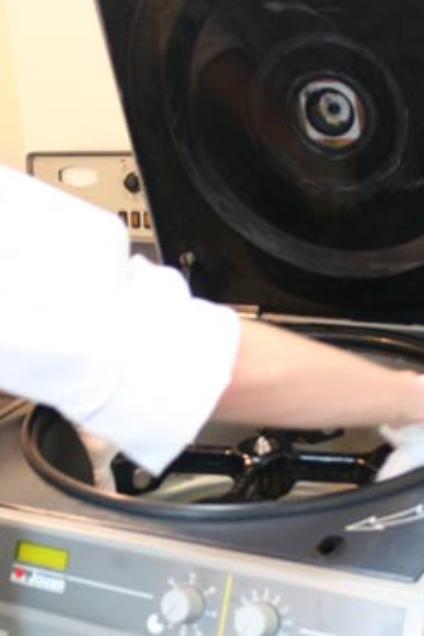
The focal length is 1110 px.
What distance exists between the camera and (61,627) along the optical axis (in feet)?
3.21

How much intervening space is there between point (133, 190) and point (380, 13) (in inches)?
27.5

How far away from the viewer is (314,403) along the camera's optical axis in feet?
2.98

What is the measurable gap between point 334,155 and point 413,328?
9.6 inches

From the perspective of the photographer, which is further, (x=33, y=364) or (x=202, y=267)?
(x=202, y=267)

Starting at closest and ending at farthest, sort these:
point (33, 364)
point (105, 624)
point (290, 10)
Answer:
point (33, 364) → point (105, 624) → point (290, 10)

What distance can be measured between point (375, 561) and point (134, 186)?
106cm

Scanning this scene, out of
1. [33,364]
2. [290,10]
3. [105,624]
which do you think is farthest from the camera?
[290,10]

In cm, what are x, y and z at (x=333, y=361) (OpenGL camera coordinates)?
(10, -4, -92)

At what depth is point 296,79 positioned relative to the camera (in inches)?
53.6

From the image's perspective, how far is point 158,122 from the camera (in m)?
1.44

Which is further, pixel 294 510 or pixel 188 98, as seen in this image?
pixel 188 98

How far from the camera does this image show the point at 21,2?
222 centimetres

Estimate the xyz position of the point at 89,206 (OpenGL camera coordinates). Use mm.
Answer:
(-98, 88, -880)

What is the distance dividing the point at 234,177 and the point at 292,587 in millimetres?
688

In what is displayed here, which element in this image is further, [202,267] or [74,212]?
[202,267]

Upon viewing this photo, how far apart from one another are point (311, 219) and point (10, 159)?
105cm

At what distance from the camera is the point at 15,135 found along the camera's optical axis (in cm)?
230

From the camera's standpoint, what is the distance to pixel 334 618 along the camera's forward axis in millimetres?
873

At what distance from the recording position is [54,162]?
6.59 feet

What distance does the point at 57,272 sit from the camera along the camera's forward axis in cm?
81

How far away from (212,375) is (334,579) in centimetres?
20

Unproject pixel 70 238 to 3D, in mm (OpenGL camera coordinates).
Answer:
(-105, 59, -825)
